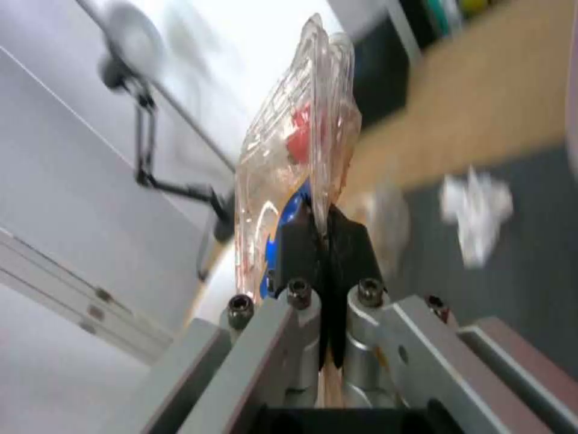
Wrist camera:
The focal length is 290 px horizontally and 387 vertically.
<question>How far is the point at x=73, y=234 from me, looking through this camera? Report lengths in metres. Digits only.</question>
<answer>0.936</answer>
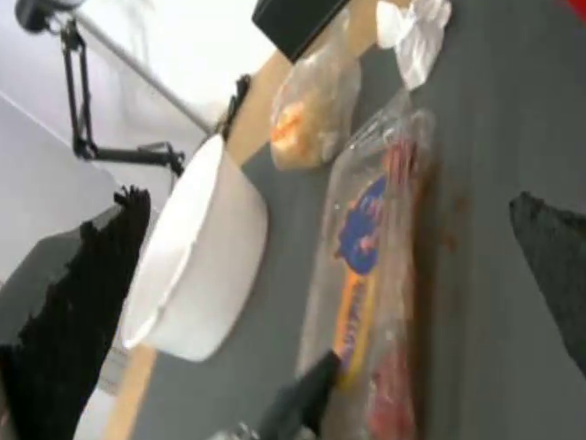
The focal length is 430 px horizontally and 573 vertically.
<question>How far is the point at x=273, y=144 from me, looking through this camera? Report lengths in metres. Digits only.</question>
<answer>0.485</answer>
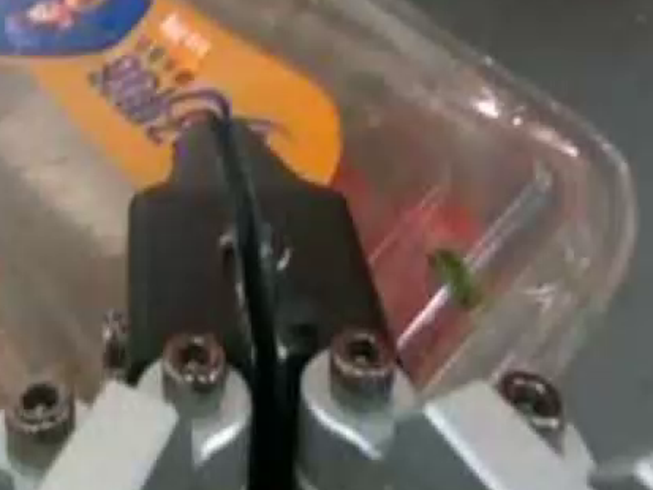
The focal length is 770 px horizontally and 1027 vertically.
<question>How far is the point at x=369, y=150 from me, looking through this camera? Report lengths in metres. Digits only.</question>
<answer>0.200</answer>
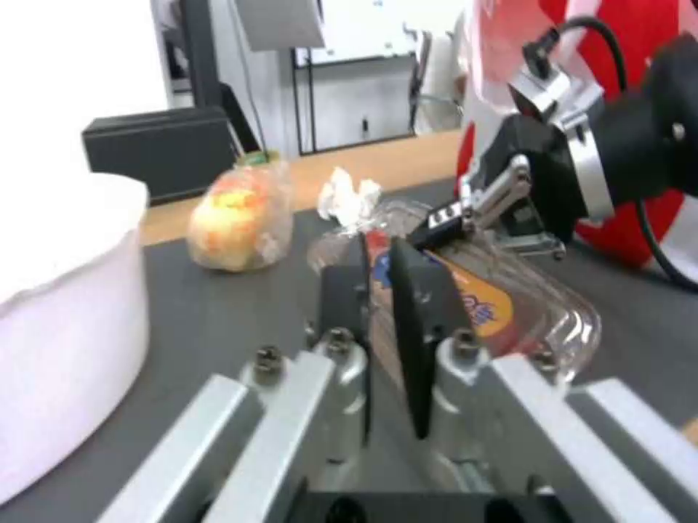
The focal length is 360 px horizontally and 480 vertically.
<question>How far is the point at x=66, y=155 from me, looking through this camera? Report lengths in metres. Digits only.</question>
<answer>0.598</answer>
